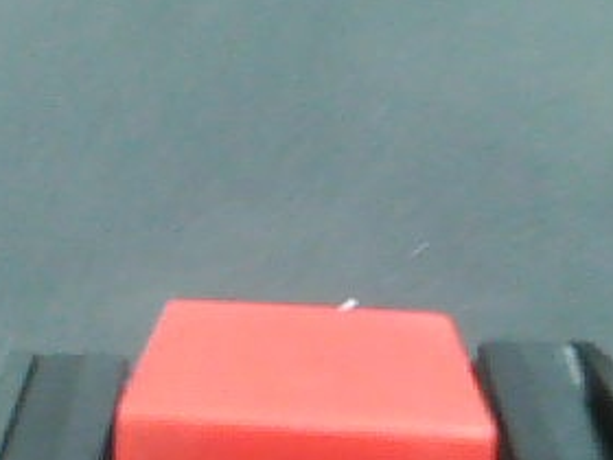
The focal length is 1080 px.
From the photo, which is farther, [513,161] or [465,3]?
[465,3]

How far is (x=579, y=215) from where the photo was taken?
0.475 metres

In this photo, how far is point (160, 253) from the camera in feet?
1.521

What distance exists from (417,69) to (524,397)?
18.05 inches

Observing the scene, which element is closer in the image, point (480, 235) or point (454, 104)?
point (480, 235)

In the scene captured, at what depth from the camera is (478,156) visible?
503 mm

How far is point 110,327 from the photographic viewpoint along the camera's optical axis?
0.435 metres

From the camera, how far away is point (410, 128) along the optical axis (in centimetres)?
52.0

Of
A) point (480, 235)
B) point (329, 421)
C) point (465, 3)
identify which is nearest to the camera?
point (329, 421)

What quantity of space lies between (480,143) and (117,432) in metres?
0.426

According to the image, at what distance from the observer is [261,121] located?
527mm

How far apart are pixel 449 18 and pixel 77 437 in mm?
513

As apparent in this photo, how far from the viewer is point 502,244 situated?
0.463 metres

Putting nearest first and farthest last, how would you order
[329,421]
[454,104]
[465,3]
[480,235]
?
1. [329,421]
2. [480,235]
3. [454,104]
4. [465,3]

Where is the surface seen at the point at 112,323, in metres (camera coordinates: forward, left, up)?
(0.437, 0.078, -0.037)

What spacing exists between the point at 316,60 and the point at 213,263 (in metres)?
0.153

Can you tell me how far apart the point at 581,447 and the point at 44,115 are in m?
0.466

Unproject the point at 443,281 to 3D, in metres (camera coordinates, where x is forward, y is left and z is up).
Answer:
(0.449, -0.056, -0.021)

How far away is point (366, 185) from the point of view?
0.492m

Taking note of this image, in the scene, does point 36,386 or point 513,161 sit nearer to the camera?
point 36,386

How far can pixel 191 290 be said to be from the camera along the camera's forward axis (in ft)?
1.468

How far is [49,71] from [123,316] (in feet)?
0.591

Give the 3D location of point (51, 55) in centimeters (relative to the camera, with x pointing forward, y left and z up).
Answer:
(57.0, 13.6, 9.3)
